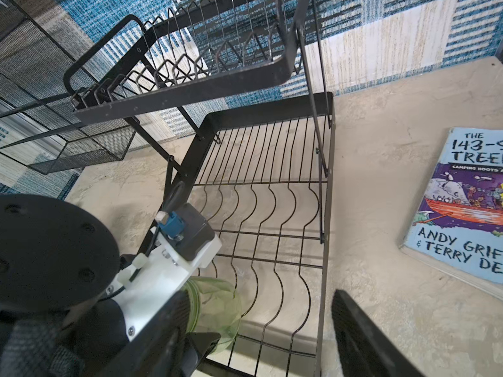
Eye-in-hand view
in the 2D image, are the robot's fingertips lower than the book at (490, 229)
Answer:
yes
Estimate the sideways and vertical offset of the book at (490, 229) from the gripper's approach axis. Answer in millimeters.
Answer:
right: 254; down: 62
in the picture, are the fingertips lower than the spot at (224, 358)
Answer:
no
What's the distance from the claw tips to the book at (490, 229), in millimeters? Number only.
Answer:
293
